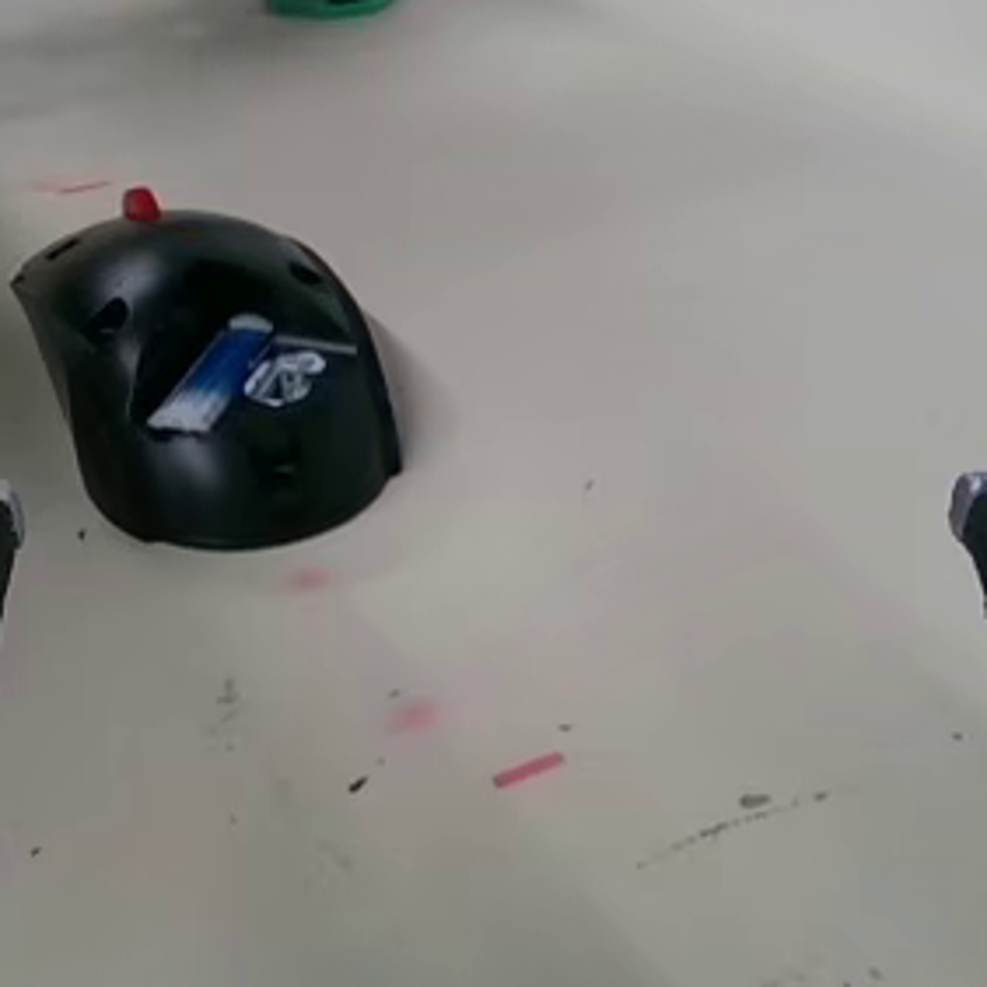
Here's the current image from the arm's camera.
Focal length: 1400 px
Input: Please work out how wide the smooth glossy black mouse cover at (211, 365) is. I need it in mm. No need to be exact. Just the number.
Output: 57
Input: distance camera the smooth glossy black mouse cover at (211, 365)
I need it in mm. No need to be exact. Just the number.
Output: 249
